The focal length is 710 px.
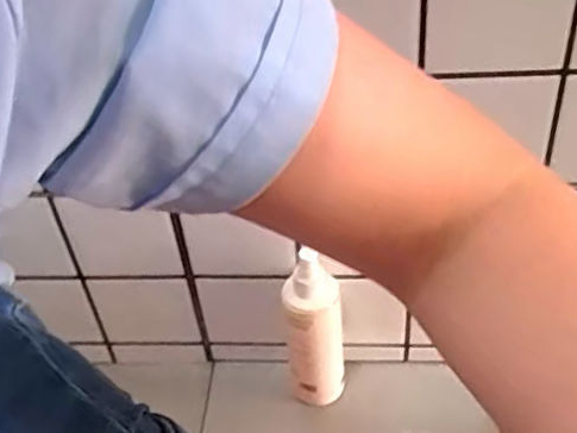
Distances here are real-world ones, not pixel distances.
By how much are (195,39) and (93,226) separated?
17.67 inches

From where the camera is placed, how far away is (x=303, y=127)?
0.672 feet

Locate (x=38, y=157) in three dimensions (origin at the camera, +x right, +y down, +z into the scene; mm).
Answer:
(-70, -16, 198)

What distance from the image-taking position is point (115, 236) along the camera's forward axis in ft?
2.010

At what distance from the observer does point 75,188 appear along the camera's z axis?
0.220 m

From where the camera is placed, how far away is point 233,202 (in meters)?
0.226

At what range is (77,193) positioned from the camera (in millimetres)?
223

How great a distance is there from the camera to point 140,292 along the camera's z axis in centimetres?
65.7

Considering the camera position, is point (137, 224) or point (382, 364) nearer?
point (137, 224)

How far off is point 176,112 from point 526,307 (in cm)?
12.9

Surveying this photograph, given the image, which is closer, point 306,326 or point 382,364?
point 306,326

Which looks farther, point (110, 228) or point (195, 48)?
point (110, 228)

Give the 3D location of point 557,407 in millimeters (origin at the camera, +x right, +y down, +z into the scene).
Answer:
(84, 60, 221)

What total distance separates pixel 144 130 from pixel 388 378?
0.547m

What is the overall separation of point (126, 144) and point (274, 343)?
0.501 meters

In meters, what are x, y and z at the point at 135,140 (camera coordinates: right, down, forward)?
(-0.044, -0.022, 0.204)

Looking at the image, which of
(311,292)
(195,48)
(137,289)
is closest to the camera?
(195,48)

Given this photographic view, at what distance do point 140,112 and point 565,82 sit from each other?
0.368 meters

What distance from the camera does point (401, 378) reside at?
2.275ft

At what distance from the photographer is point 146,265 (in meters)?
0.636

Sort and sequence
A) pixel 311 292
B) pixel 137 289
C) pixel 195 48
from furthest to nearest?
pixel 137 289
pixel 311 292
pixel 195 48

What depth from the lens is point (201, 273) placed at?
636 mm

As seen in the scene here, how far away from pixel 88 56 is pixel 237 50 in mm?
40
